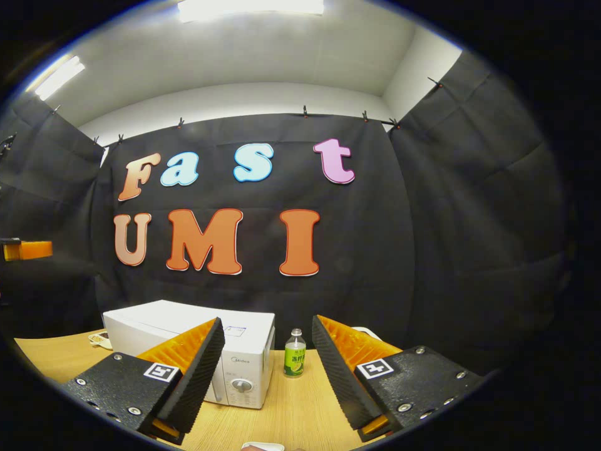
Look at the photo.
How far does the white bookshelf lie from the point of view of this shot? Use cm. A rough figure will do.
not in the image
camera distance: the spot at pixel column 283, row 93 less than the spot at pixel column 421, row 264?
no
